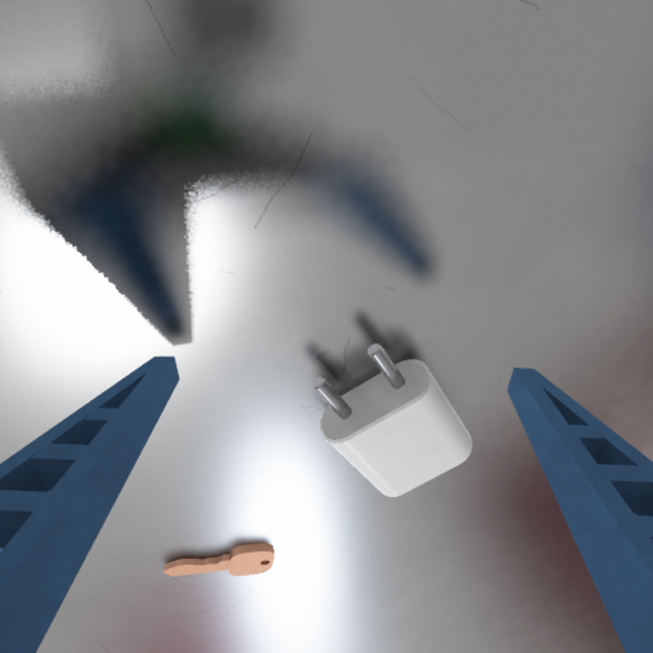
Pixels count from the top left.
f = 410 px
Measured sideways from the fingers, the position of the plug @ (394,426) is 1.6 cm to the right.
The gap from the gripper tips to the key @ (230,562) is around 12.2 cm.
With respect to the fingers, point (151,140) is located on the left.
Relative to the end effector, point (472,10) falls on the right.
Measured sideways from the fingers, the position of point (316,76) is 0.6 cm to the left.
